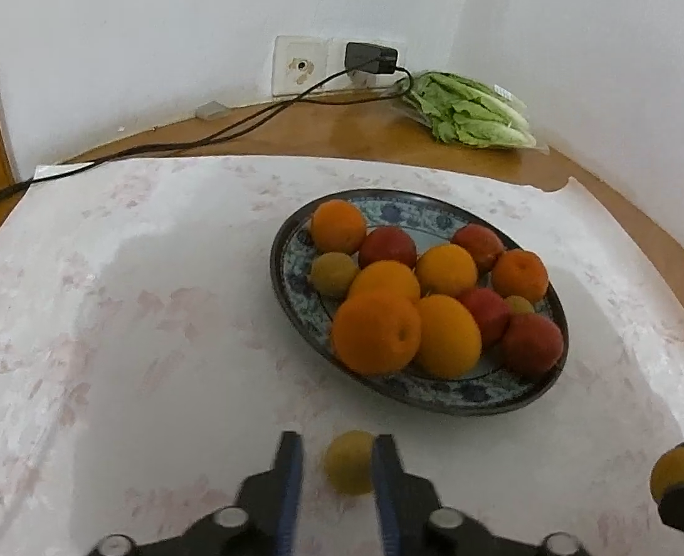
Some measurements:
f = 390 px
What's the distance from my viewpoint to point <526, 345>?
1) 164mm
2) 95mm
1
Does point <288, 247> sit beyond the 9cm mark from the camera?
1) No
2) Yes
2
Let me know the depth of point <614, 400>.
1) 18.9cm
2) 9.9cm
1
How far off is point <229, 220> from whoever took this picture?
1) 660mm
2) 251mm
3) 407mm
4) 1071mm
2
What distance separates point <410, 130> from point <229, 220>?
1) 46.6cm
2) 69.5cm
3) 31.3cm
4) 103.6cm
3
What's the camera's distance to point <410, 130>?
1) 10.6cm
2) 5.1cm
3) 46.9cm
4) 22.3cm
3
